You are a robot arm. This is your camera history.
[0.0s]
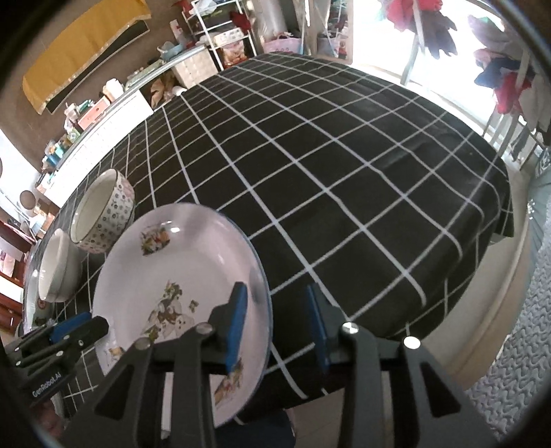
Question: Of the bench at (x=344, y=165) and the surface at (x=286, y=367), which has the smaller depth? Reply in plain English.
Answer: The bench at (x=344, y=165) and the surface at (x=286, y=367) differ in depth, and the closer of them is the surface at (x=286, y=367).

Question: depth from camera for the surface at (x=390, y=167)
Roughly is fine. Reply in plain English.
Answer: The surface at (x=390, y=167) sits 164 mm from the camera.

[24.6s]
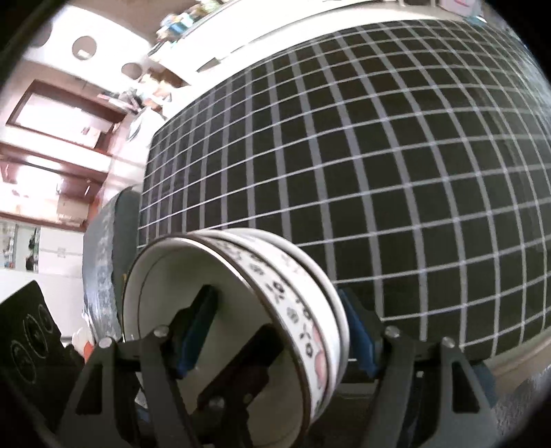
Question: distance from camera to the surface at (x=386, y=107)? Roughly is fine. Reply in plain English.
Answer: The distance between the lens and the surface at (x=386, y=107) is 216 mm.

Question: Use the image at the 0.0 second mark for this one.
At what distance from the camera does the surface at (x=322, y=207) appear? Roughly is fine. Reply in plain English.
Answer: The depth of the surface at (x=322, y=207) is 164 mm.

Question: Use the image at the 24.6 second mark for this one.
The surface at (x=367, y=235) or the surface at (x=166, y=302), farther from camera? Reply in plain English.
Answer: Of the surface at (x=367, y=235) and the surface at (x=166, y=302), the one with the larger depth is the surface at (x=367, y=235).

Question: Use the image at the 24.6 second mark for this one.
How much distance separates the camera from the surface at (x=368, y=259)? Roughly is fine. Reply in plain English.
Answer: Seen from the camera, the surface at (x=368, y=259) lies at a depth of 213 mm.

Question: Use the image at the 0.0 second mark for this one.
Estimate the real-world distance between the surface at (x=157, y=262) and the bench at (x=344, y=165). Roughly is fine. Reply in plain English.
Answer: The distance separating the surface at (x=157, y=262) and the bench at (x=344, y=165) is roughly 191 mm.

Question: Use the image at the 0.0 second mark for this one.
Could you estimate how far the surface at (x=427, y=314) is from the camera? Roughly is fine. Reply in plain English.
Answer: The distance from the camera to the surface at (x=427, y=314) comes out to 109 mm.

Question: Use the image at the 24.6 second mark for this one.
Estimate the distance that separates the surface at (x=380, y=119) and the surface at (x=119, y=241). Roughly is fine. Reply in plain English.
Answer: The vector from the surface at (x=380, y=119) to the surface at (x=119, y=241) has a length of 787 mm.

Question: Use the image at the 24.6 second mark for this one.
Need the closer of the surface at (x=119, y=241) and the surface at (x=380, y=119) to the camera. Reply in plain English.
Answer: In the depth comparison of the surface at (x=119, y=241) and the surface at (x=380, y=119), the closer one is the surface at (x=380, y=119).

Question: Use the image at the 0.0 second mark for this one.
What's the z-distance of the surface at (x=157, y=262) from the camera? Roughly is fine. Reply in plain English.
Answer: Looking through the camera, the surface at (x=157, y=262) is about 167 mm away.

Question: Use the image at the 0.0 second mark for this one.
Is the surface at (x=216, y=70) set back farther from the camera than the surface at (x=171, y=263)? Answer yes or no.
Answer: Yes.

